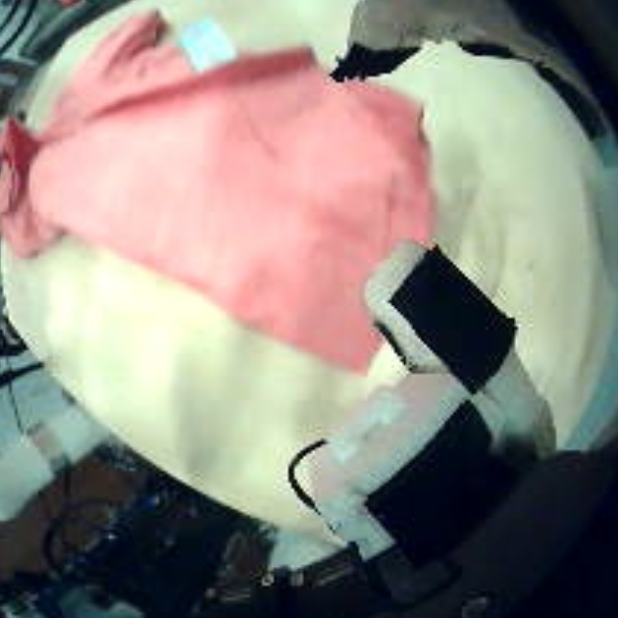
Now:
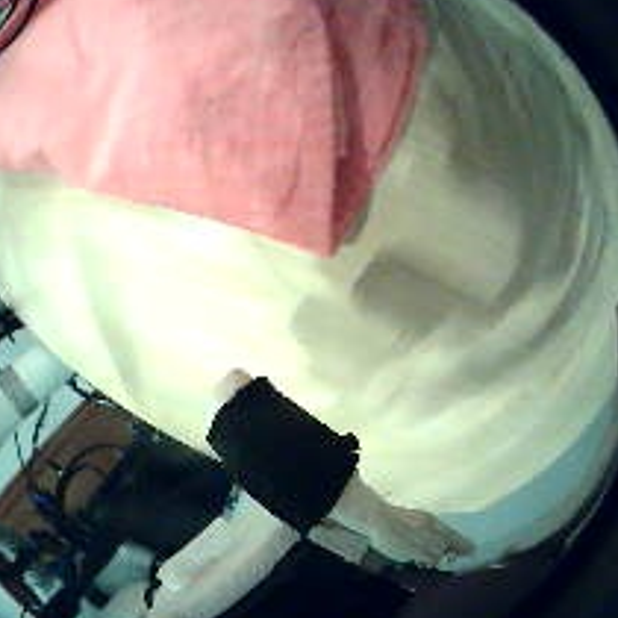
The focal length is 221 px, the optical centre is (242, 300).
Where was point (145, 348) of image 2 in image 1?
[265, 447]
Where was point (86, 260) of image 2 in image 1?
[239, 389]
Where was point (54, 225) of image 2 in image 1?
[205, 353]
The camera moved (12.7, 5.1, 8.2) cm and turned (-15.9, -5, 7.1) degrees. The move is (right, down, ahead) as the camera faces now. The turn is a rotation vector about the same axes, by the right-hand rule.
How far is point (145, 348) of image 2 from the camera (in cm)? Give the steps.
In image 1: (265, 447)
Lens distortion: too large to triangulate
Estimated depth ≈ 15.0 cm
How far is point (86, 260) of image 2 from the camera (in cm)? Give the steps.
In image 1: (239, 389)
Lens distortion: too large to triangulate
Estimated depth ≈ 12.9 cm
